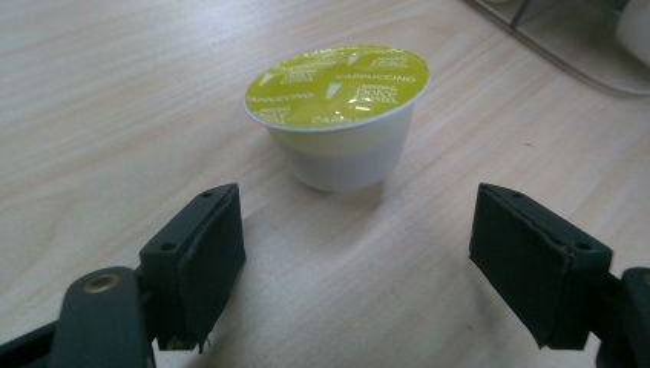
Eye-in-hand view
- farther item, the spot at (546, 253) vs the spot at (305, 287): the spot at (305, 287)
- the spot at (471, 218) depth value: 0.120 meters
- the spot at (391, 51) range from camera: 0.104 meters
- true distance the spot at (391, 51) to the spot at (8, 227): 0.133 meters
- the spot at (471, 218) / the spot at (305, 287) distance: 0.064 meters
- camera-to-spot at (167, 137) distance: 0.126 meters
- point-to-point distance the spot at (273, 163)–the spot at (167, 137): 0.042 meters
